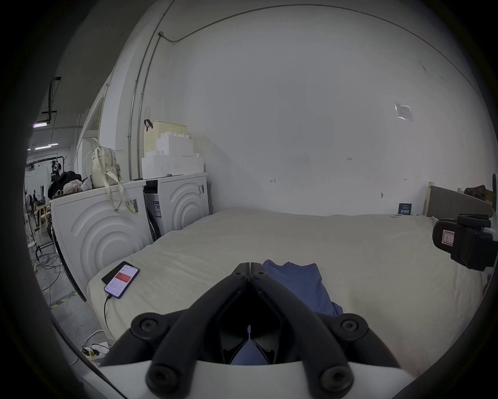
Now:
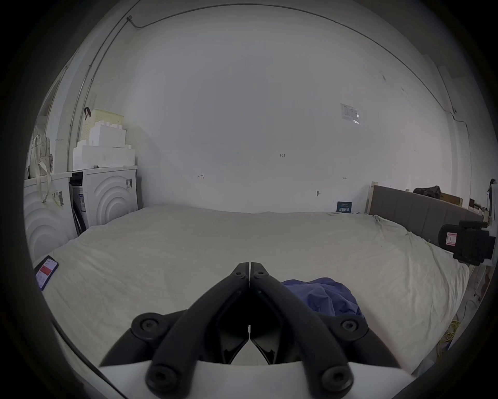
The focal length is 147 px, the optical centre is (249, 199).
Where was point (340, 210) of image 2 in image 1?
[401, 212]
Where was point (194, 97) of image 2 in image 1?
[257, 105]
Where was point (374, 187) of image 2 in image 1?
[431, 187]
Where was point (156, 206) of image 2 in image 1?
[226, 210]
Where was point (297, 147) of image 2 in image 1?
[362, 150]
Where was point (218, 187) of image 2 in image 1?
[290, 192]
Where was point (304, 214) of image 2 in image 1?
[370, 217]
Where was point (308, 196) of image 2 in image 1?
[373, 199]
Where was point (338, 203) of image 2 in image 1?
[400, 204]
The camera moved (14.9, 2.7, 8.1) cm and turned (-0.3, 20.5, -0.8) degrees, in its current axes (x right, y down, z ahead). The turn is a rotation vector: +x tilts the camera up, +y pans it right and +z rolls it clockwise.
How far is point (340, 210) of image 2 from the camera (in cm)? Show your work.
In image 1: (401, 212)
Lens distortion: too large to triangulate
Depth by eye ~ 119.0 cm
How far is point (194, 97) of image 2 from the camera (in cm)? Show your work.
In image 1: (257, 105)
Lens distortion: too large to triangulate
Depth by eye ~ 100.1 cm
